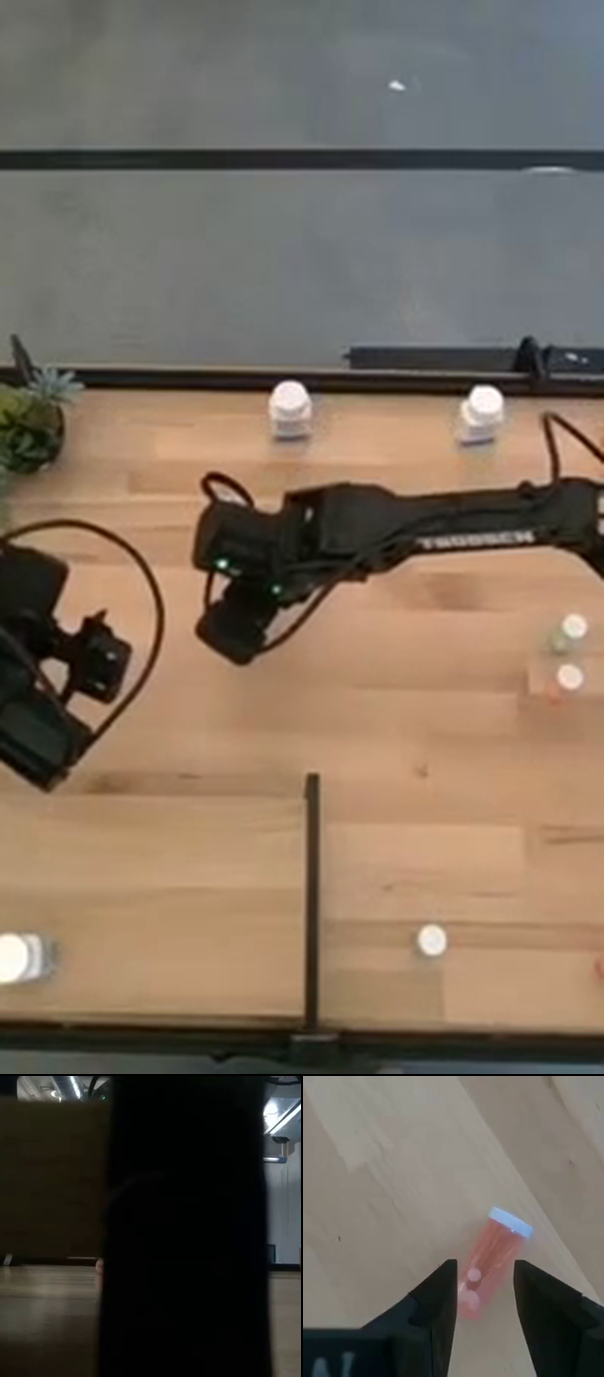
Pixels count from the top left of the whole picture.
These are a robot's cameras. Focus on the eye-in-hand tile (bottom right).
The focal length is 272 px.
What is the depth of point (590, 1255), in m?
0.17
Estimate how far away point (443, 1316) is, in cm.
7.0
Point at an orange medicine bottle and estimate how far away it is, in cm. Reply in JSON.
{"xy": [493, 1252], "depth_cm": 16.7}
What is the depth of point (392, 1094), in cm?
18.2
